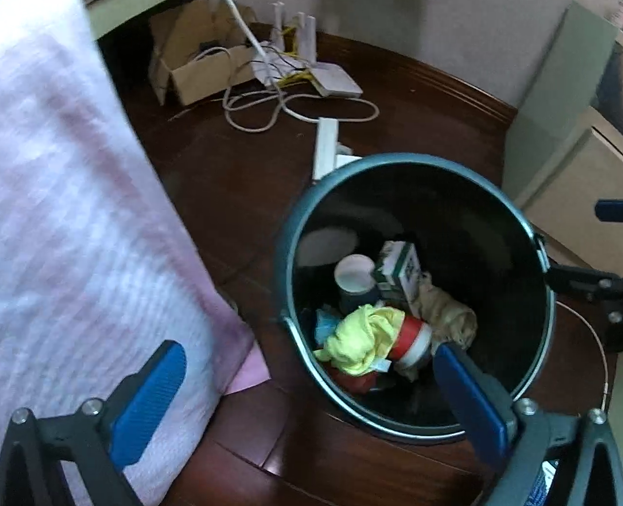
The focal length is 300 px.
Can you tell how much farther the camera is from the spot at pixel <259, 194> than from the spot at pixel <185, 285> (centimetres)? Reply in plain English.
Along the optical axis, the spot at pixel <259, 194> is offset behind the spot at pixel <185, 285> by 34.6 centimeters.
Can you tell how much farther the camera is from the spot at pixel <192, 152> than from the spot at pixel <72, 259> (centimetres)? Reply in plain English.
Along the optical axis, the spot at pixel <192, 152> is offset behind the spot at pixel <72, 259> by 49.1 centimeters.
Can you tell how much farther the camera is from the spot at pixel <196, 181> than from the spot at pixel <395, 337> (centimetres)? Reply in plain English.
Along the optical axis, the spot at pixel <196, 181> is offset behind the spot at pixel <395, 337> by 22.6 centimeters.
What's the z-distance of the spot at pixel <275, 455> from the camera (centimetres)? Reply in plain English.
From where the picture was taken, the spot at pixel <275, 455> is about 34.6 centimeters away.
